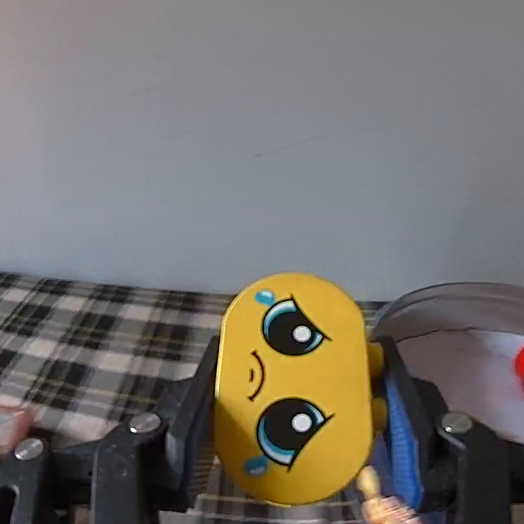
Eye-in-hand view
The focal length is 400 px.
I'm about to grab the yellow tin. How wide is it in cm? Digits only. 3.8
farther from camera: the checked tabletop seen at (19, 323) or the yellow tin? checked tabletop
